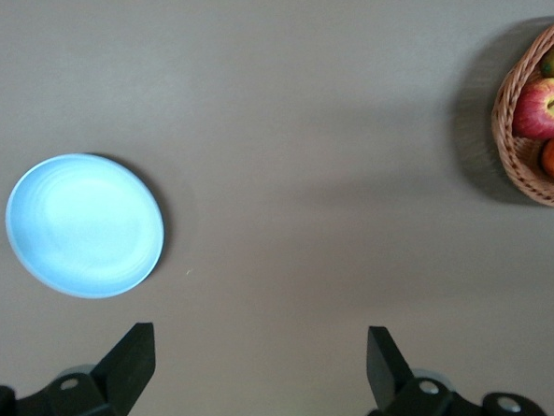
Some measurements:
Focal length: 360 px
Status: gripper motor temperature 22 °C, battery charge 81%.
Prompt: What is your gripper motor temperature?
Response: My gripper motor temperature is 22 °C.

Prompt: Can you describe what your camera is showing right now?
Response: I see a light blue plate on a plain grey surface, part of a wicker basket of fruit at the right edge, and my two black gripper fingers at the bottom.

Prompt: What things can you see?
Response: Blue plate, wicker basket, fruit, black gripper fingers

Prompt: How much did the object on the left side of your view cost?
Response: Can't tell its price from a photo

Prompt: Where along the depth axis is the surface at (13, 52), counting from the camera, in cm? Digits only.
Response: 44.2

